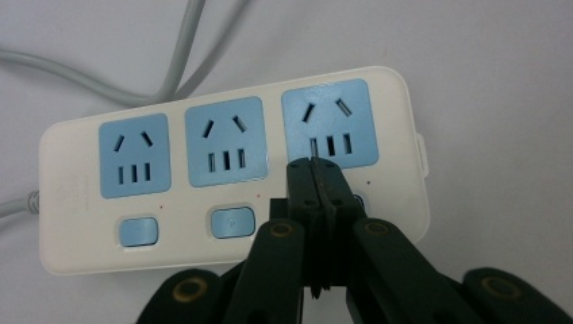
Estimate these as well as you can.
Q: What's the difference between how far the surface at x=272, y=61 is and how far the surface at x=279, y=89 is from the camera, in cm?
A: approximately 3.5 centimetres
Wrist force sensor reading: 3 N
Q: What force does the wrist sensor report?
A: 3 N
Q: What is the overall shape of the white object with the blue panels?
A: A rectangle with rounded corners
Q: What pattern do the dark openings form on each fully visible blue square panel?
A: Each panel has two slanted slots above a row of three upright slots.
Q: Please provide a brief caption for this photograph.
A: Robot gripper above a power strip
